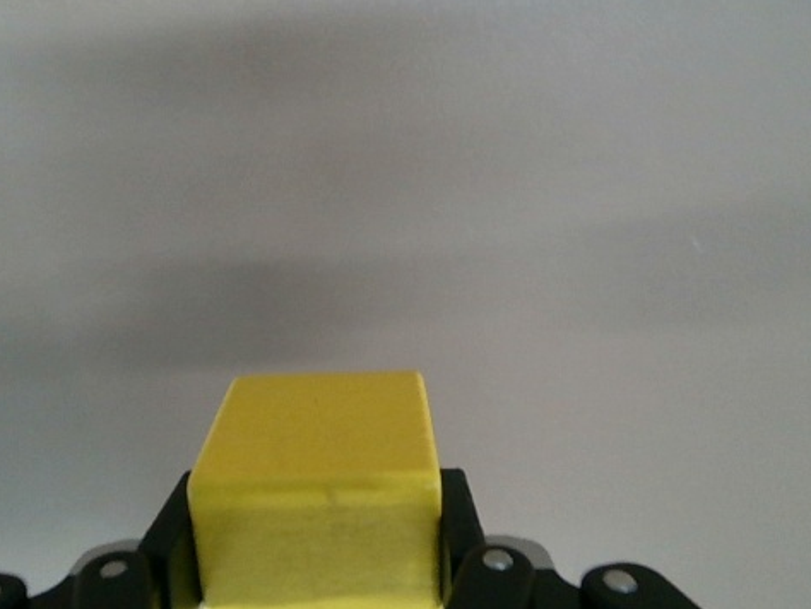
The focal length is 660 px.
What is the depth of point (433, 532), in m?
0.125
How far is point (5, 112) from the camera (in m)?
0.270
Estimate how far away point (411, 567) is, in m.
0.126
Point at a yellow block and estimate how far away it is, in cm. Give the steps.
Location: (317, 507)
Opposite edges: (190, 519), (440, 519)
Size in pixels = 440 − 190 = 250 px
Real size ≈ 4.7 cm
Distance from the camera = focal length × real size ÷ size in pixels = 660 × 4.7 ÷ 250 = 12.4 cm
